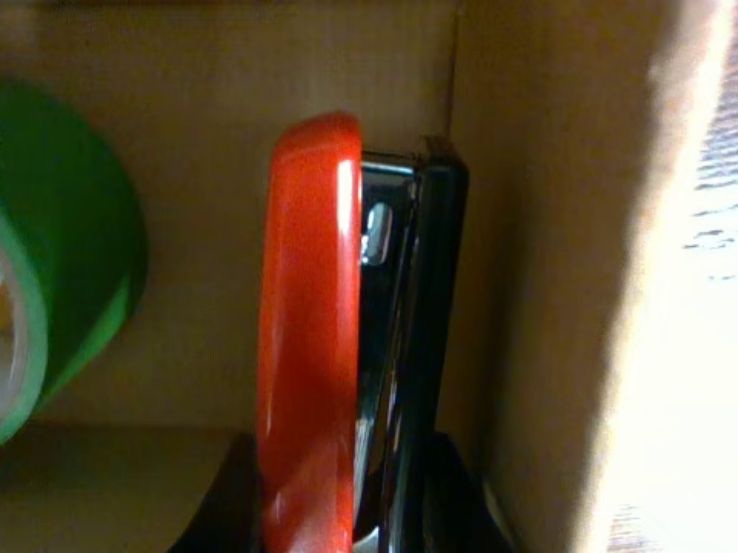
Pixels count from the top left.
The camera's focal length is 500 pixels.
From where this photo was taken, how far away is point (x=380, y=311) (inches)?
3.1 inches
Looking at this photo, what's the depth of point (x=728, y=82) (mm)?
129 millimetres
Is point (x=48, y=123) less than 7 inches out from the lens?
Yes
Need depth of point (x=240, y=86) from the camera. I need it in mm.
129 millimetres
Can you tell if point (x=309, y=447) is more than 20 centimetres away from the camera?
No
